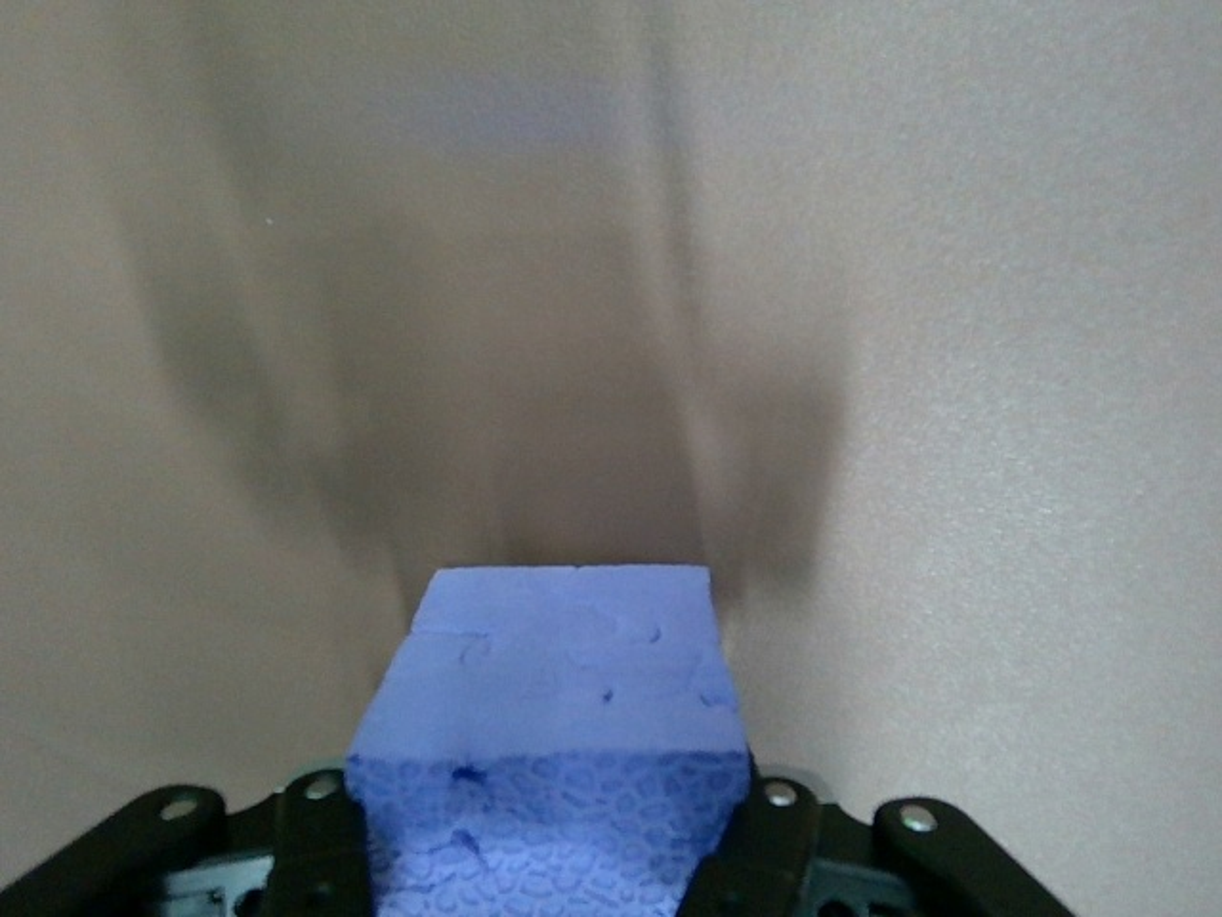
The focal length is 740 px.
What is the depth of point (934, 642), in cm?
15.5
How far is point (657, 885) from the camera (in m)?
0.11
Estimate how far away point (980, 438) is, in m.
0.14
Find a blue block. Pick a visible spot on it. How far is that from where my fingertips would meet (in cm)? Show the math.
Where the fingertips would meet: pixel (570, 746), depth ≈ 16.4 cm
Blue block: pixel (548, 763), depth ≈ 10.4 cm
Forward = object depth − fingertip depth = 10.4 − 16.4 = -6.0 cm
Right of the fingertips ≈ 0.1 cm
Down from the fingertips ≈ -2.1 cm
Distance = √(forward² + right² + down²) = √((-6.0)² + 0.1² + (-2.1)²) = 6.4 cm
